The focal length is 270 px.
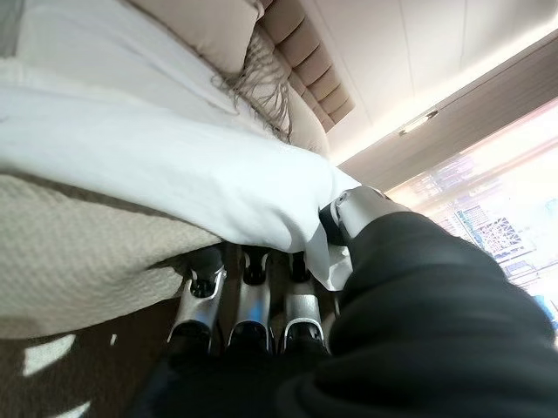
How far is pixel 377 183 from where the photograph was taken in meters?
3.296

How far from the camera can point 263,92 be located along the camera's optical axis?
1.208m

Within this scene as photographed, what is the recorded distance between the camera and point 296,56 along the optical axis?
1528 mm

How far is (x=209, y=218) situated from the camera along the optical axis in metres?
0.094

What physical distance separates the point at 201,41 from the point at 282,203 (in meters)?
1.095

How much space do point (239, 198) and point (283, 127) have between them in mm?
1363

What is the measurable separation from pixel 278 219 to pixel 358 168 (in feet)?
10.676

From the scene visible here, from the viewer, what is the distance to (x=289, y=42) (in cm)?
144.5

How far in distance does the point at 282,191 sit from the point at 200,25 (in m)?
1.089

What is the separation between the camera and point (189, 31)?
922 millimetres

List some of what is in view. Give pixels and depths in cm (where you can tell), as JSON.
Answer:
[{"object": "beige pillow", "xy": [210, 26], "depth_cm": 97.4}, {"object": "padded headboard", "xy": [305, 52], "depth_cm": 154.0}, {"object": "white cloth", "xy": [175, 165]}]

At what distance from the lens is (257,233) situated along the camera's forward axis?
98 millimetres

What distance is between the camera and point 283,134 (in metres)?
1.410

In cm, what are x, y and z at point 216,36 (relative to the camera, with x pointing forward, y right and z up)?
(100.3, -22.9, 64.8)

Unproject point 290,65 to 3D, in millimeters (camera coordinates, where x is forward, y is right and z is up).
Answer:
(1563, 68, 841)
